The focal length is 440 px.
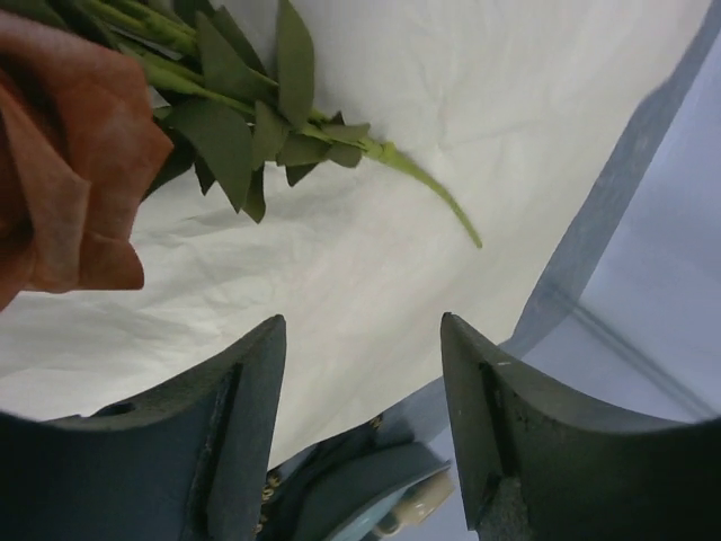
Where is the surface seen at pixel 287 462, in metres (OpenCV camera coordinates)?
(-0.069, 0.167, 0.386)

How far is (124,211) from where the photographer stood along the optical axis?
0.07 meters

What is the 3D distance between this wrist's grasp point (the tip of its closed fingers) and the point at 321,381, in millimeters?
181

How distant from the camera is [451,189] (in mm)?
259

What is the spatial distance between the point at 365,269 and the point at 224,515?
0.18 m

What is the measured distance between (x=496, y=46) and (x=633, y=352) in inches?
32.64

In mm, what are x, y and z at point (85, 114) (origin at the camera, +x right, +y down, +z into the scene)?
(-40, -22, 62)

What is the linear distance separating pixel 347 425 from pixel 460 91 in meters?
0.30

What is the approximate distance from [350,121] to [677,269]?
633 mm

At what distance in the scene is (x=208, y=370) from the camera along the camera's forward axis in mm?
99

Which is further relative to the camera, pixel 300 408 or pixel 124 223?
pixel 300 408

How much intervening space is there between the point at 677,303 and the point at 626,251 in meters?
0.11

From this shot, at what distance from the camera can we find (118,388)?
0.611 feet

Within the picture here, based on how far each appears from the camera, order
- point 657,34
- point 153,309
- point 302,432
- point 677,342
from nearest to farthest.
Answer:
point 153,309
point 657,34
point 302,432
point 677,342

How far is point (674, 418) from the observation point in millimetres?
796

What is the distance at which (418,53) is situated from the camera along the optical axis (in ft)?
0.57

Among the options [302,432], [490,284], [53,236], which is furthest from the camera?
[490,284]

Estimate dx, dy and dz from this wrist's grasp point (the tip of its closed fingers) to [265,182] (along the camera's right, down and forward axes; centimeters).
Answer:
(-3.7, -5.3, 1.7)

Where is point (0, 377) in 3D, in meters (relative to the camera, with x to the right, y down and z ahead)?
(-0.123, 0.035, 0.147)

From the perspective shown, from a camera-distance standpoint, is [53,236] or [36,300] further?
[36,300]

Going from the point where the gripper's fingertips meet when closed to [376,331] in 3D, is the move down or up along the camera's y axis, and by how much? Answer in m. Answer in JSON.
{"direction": "down", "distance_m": 0.025}

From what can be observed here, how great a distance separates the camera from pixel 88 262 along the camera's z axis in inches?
2.88

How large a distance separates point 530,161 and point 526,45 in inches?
3.86

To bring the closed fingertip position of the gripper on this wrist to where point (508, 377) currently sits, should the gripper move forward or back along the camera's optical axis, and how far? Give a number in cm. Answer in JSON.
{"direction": "back", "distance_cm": 5.6}

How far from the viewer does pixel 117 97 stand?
63 millimetres

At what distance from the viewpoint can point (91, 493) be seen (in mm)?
50

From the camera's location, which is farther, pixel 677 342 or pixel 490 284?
pixel 677 342
